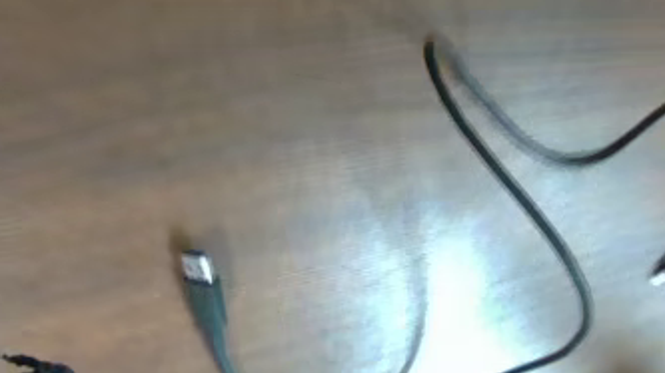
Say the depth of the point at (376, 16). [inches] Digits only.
10.9

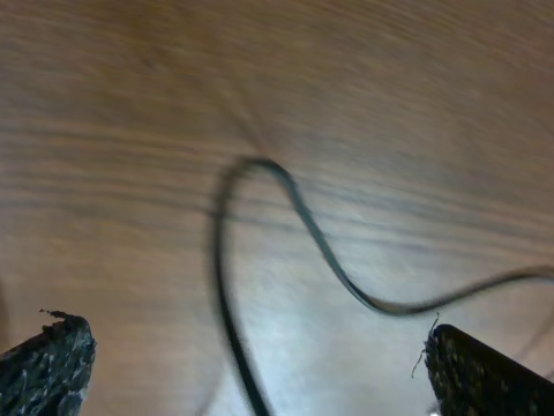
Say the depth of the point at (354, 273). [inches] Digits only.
8.0

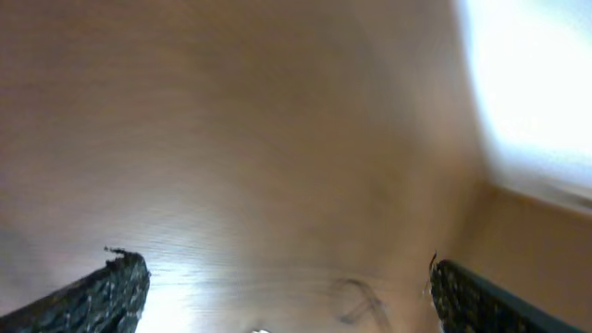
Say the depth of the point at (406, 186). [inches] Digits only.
17.5

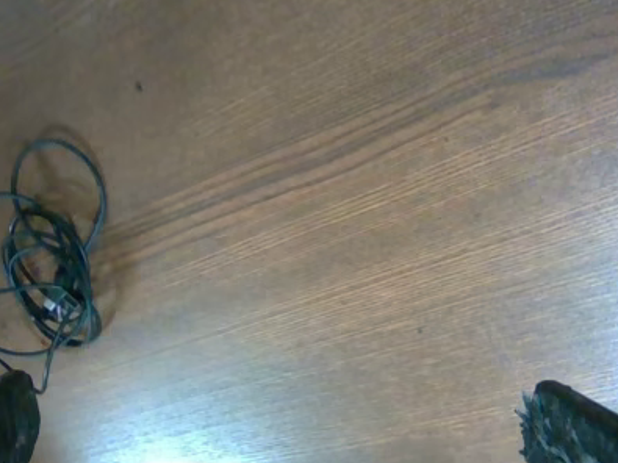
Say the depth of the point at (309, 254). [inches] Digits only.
13.2

